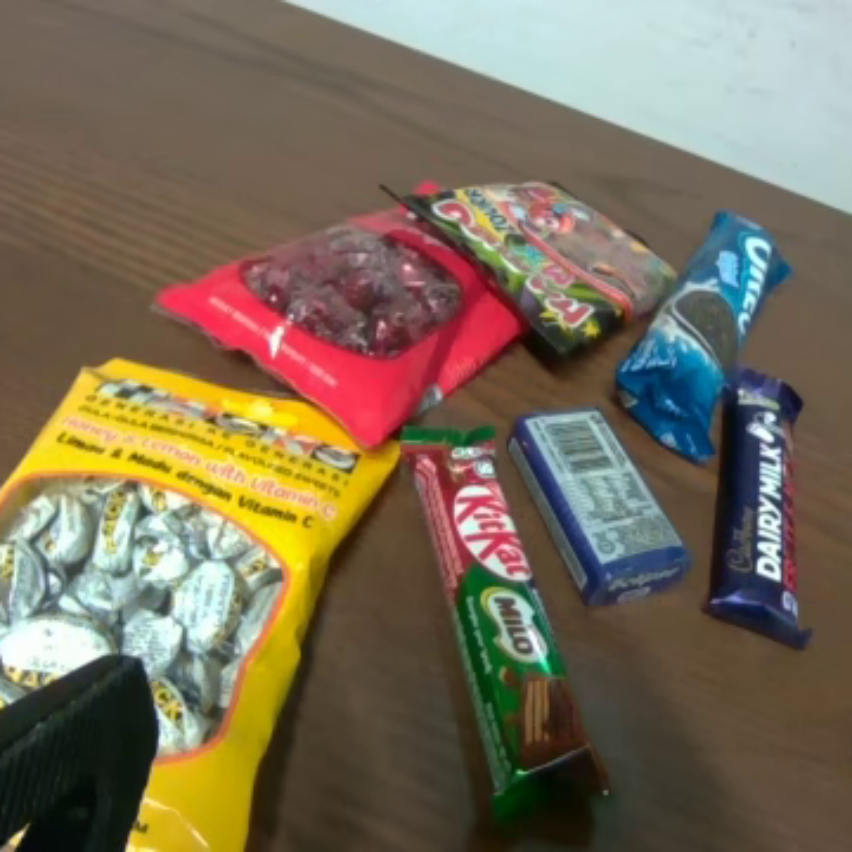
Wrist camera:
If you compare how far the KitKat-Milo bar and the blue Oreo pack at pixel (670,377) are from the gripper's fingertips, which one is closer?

The KitKat-Milo bar

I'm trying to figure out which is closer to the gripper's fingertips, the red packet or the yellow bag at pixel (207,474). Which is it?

The yellow bag

